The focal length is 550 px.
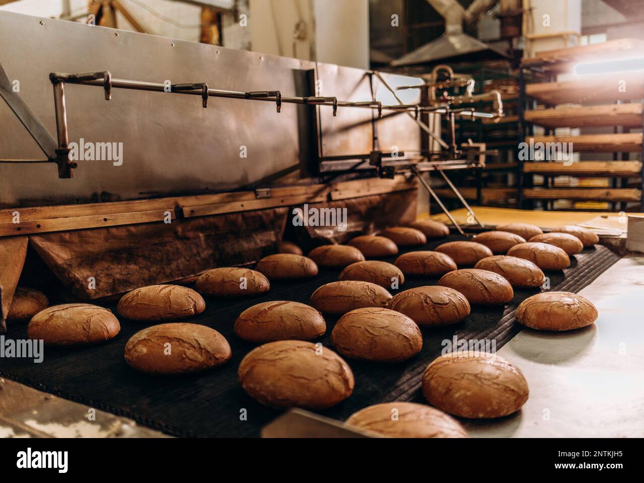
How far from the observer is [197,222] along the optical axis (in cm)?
374

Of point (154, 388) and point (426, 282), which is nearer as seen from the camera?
point (154, 388)

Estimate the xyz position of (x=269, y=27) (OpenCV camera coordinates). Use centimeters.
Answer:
(-62, -255, 661)

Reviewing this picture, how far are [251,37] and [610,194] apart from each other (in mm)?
4811

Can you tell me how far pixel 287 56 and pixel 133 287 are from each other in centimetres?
412

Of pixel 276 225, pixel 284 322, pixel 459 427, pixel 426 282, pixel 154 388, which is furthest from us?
pixel 276 225

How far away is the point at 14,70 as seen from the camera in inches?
113

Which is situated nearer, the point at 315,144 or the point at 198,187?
the point at 198,187

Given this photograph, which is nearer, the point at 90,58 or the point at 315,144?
the point at 90,58

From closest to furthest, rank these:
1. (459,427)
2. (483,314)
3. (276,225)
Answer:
(459,427) < (483,314) < (276,225)

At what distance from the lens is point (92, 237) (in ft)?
10.4

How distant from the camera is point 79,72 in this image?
319 centimetres

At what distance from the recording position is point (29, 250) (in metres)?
2.98

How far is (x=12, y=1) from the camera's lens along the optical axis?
2.97 m

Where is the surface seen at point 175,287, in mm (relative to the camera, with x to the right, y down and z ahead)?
(-790, 246, 2973)

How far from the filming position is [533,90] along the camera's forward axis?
7.25 meters

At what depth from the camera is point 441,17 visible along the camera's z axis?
41.8ft

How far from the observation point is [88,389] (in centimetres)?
203

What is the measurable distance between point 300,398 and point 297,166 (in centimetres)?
306

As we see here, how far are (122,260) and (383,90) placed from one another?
11.0 ft

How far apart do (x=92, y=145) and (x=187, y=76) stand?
34.0 inches

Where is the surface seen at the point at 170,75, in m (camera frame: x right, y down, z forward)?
(-0.99, -1.08, 3.60)

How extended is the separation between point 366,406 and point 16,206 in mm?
2188
